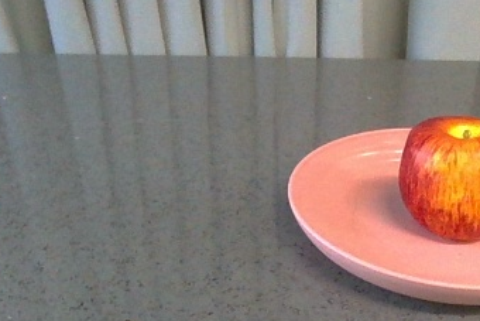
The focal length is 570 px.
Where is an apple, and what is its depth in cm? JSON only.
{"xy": [459, 177], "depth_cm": 30.3}
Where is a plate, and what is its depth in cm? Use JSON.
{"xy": [355, 204], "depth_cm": 37.4}
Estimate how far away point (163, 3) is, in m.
0.69
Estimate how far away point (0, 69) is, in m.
0.65
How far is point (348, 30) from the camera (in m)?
0.70
